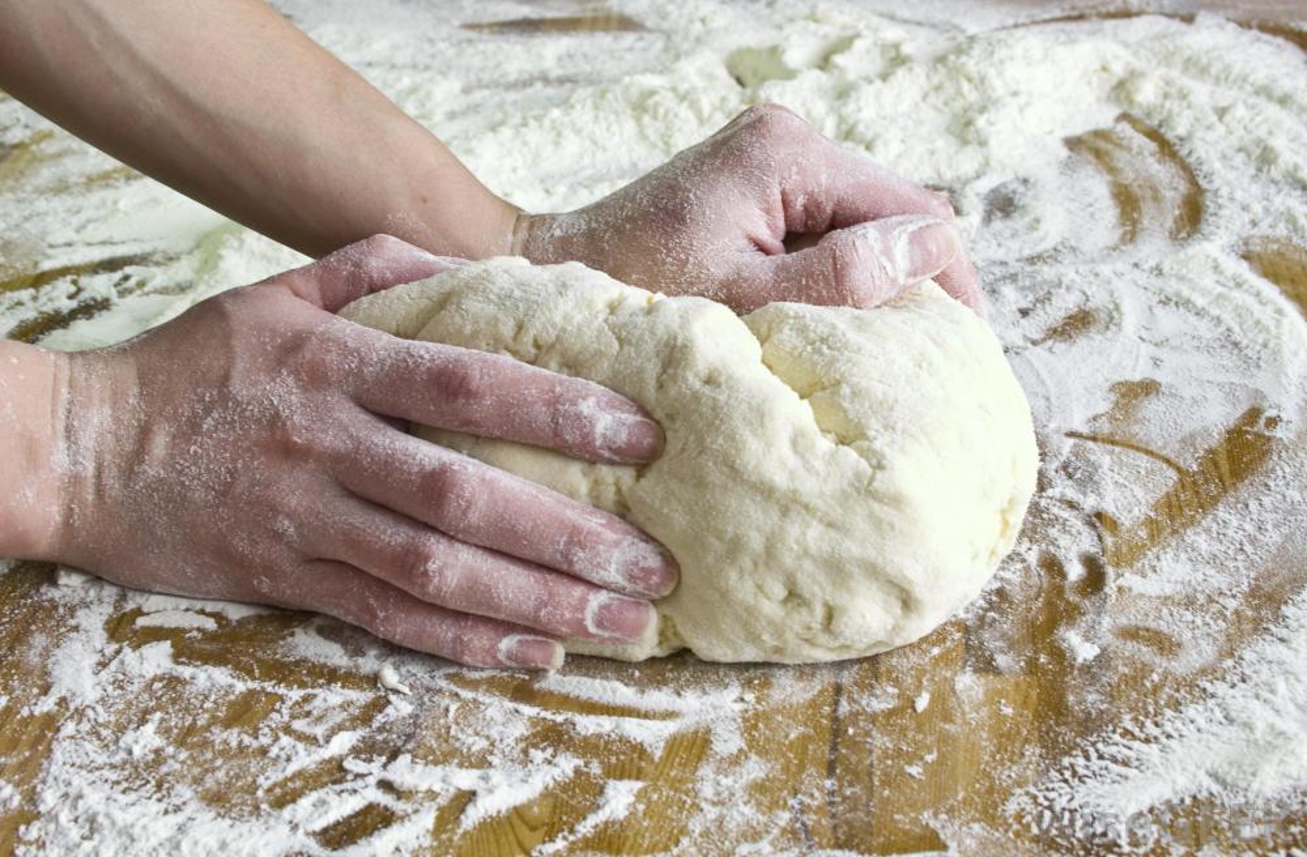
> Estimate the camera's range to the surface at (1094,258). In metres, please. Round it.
It's about 0.70 m away.
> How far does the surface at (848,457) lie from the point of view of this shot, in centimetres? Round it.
I'd say 50 cm.
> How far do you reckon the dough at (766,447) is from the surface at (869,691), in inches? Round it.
Around 3 in.
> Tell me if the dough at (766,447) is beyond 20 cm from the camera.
Yes
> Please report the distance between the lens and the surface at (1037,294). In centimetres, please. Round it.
I'd say 68 cm.
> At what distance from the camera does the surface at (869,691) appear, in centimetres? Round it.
Looks like 52 cm.
